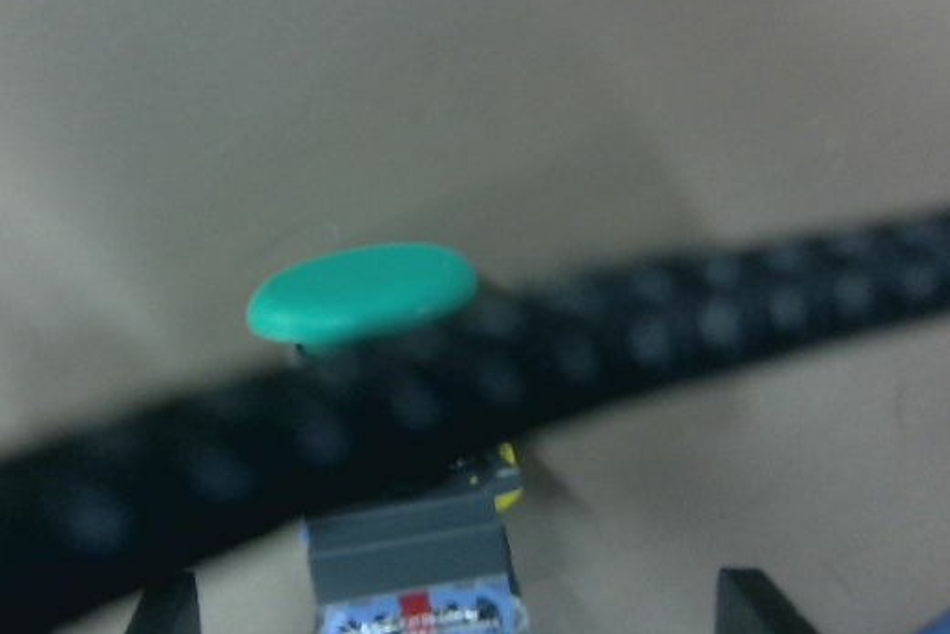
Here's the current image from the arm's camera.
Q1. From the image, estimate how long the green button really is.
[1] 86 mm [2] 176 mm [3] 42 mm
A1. 3

